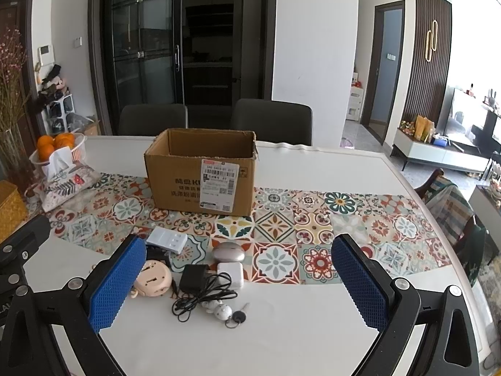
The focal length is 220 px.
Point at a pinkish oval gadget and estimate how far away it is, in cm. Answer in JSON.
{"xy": [153, 281], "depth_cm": 32.3}
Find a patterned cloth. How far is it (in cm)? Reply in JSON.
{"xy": [286, 238], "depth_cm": 45.7}
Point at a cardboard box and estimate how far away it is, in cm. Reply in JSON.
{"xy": [217, 160], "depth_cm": 43.3}
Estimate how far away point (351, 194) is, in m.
0.59
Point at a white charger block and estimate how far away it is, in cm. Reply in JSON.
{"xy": [171, 240], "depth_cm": 42.5}
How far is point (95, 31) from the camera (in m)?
1.37
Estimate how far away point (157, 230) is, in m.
0.44
